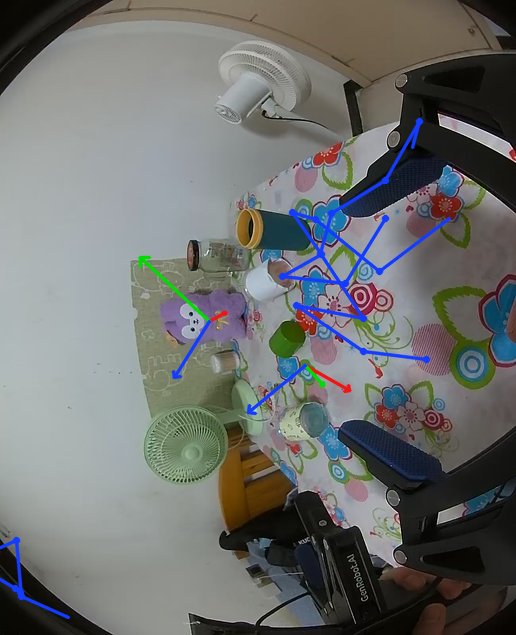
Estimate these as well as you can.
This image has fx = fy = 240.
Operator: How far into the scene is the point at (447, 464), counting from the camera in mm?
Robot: The camera is separated from the point at (447, 464) by 197 millimeters.
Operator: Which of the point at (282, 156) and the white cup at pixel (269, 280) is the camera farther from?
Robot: Of the pair the point at (282, 156) and the white cup at pixel (269, 280), the one farther out is the point at (282, 156).
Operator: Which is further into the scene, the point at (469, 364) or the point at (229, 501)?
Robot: Between the point at (469, 364) and the point at (229, 501), the one lying at greater depth is the point at (229, 501).
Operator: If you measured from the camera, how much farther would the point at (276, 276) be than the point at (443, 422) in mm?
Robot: The depth of the point at (276, 276) minus the depth of the point at (443, 422) comes out to 212 millimeters.
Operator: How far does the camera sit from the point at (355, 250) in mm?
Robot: Looking through the camera, the point at (355, 250) is about 305 millimeters away.
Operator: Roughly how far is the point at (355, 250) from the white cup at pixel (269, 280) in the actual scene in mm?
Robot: Going straight from the point at (355, 250) to the white cup at pixel (269, 280) covers 151 millimeters.
